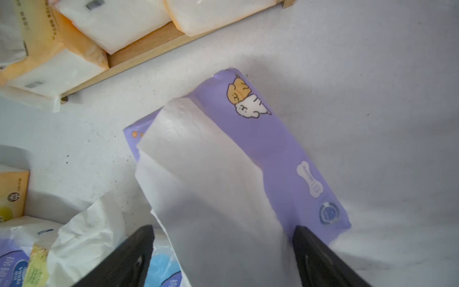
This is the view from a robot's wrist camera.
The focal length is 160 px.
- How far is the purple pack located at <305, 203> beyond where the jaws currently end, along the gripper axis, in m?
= 0.005
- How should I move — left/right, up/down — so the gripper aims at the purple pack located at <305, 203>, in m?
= 0.045 to the right, then 0.018 up
